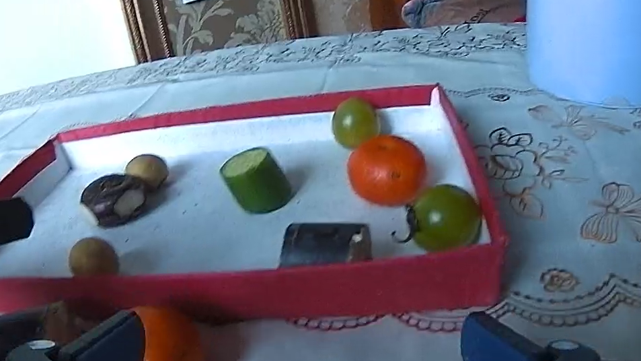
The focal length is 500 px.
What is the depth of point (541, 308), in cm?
19.5
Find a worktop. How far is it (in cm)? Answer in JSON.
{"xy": [620, 185], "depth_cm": 25.7}
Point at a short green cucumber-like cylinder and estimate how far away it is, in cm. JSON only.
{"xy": [255, 180], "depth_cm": 28.3}
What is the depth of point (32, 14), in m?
0.890
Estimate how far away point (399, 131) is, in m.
0.356
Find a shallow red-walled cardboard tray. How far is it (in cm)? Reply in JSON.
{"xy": [216, 289], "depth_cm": 20.5}
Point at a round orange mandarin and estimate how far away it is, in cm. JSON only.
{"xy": [387, 170], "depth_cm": 26.6}
